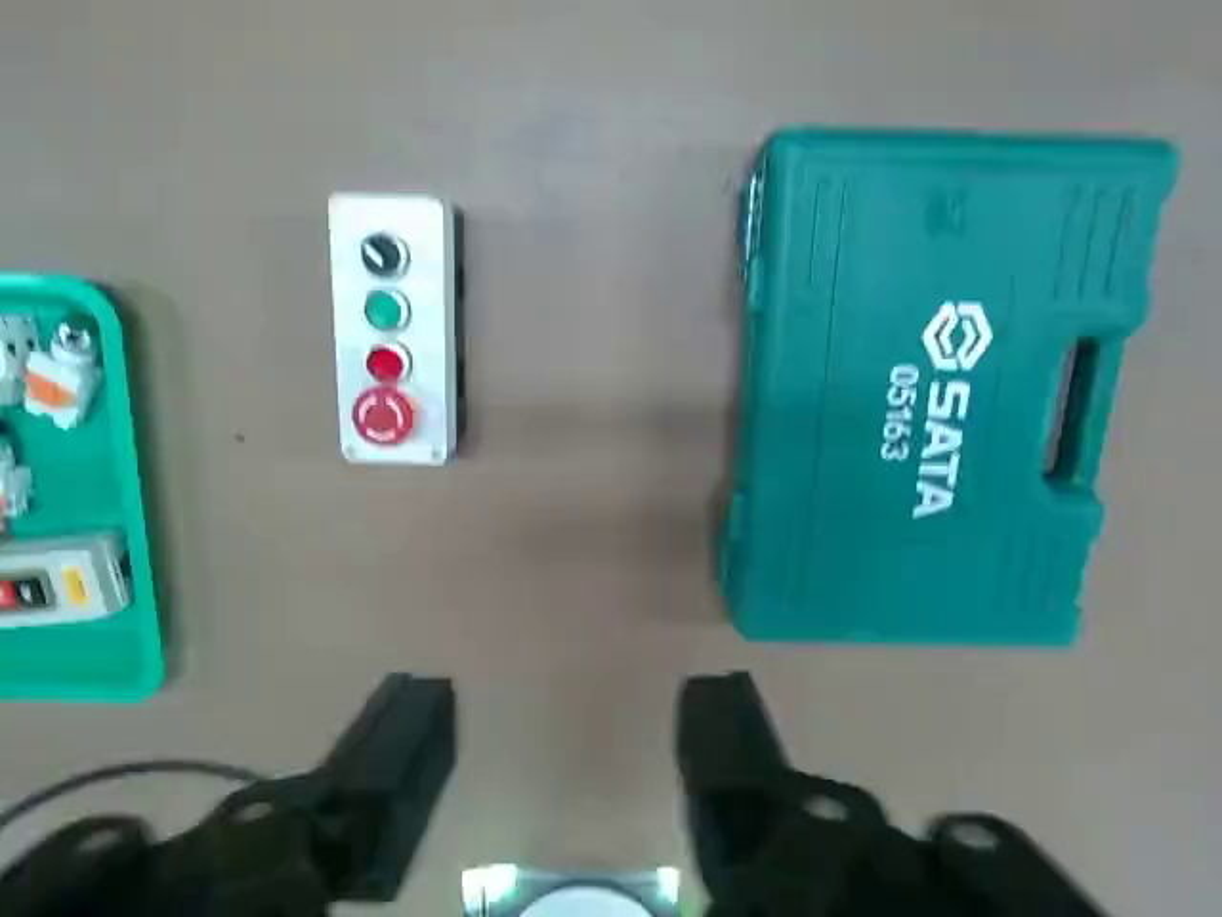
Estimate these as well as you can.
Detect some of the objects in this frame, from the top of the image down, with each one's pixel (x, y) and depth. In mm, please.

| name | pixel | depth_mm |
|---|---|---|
| white electrical switch device | [394, 258] | 450 |
| teal plastic tool case | [936, 327] | 472 |
| green plastic tray | [86, 478] | 568 |
| white electrical switch device | [65, 579] | 541 |

